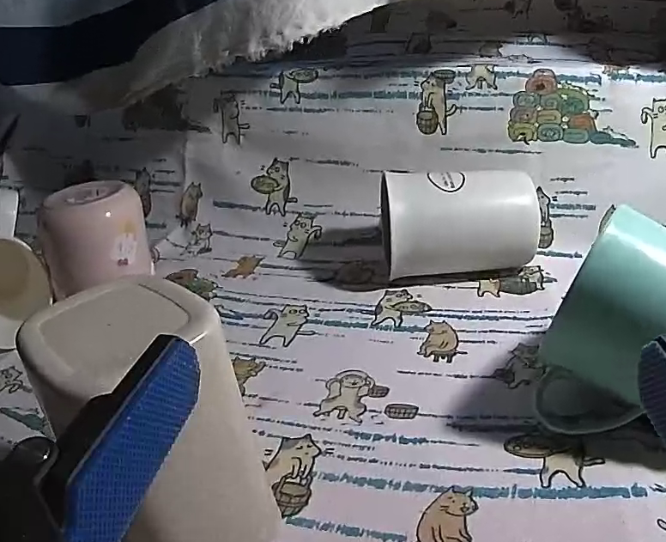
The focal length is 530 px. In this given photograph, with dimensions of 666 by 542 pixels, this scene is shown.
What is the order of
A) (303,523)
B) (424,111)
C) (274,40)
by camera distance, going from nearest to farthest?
(303,523) < (274,40) < (424,111)

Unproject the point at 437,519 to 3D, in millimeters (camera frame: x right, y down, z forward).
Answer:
(38, 103, 197)

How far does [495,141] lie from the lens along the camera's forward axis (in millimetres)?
413

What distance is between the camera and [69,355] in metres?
0.15

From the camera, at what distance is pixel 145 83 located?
0.40 m

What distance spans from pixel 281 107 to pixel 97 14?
219 millimetres

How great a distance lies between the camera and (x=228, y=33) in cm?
35.1

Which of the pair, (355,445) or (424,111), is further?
(424,111)

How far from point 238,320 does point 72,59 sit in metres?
0.32

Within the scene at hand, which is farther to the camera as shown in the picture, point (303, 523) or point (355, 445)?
point (355, 445)

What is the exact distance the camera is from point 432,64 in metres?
0.42

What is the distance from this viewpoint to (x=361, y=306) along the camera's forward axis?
369 mm

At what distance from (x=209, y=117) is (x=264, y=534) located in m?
0.40

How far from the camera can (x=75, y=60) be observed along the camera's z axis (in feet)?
1.48

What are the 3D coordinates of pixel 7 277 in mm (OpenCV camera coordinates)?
(-244, 15, 340)

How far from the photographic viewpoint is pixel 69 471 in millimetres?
72

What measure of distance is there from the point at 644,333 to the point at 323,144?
1.092ft

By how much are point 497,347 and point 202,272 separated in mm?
250

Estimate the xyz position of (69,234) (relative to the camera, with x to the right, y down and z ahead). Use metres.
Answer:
(-0.174, -0.017, 0.317)

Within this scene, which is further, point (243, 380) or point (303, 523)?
point (243, 380)

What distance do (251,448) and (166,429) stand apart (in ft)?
0.27

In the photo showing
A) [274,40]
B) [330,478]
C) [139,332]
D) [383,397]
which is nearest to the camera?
[139,332]

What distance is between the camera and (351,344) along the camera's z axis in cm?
32.5
